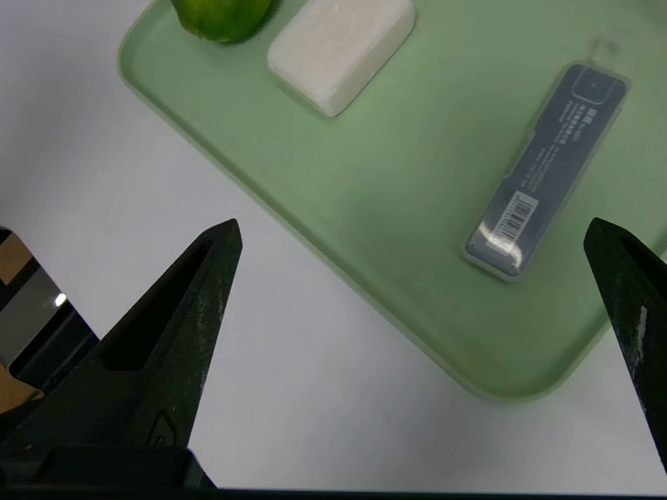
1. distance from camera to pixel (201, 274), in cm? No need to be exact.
approx. 10 cm
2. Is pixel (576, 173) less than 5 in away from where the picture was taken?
no
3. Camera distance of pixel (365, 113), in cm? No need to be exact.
approx. 29 cm
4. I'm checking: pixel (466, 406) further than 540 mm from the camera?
no
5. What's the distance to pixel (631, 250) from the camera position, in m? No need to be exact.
approx. 0.10 m
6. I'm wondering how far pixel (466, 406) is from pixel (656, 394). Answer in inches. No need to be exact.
approx. 6 in
